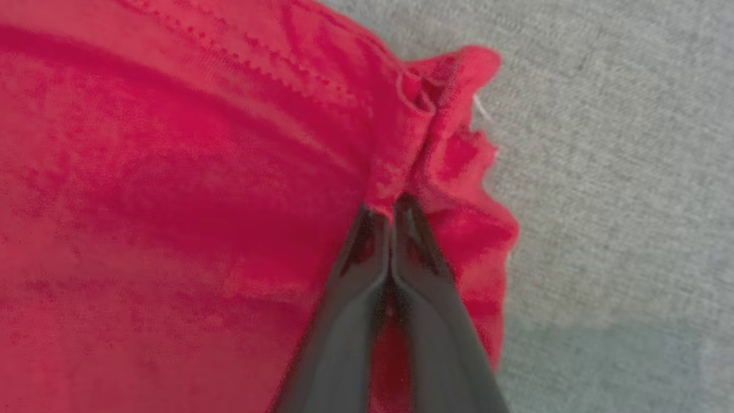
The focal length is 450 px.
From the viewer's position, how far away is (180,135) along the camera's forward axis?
97 mm

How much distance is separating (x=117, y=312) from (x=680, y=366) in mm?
130

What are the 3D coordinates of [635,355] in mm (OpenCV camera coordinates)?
(62, 34, 104)

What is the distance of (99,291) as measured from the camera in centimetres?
10.0

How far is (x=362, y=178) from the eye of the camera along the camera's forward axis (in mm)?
99

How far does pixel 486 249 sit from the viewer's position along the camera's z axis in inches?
3.77

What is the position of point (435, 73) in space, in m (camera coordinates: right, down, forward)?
(0.014, -0.027, 0.089)

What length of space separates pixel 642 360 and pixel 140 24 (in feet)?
0.45

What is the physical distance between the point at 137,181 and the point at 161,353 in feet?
0.13

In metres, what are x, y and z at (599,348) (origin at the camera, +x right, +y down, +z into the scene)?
(0.053, 0.032, 0.102)

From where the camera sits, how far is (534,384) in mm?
103

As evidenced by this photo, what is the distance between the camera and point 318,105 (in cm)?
9.5

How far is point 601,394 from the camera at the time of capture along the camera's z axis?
4.13 inches

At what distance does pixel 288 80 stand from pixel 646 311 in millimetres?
96

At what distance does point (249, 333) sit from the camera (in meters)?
0.10

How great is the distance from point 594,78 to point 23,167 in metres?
0.12

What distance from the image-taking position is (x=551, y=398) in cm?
10.4

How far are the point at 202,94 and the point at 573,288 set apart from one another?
0.09 m
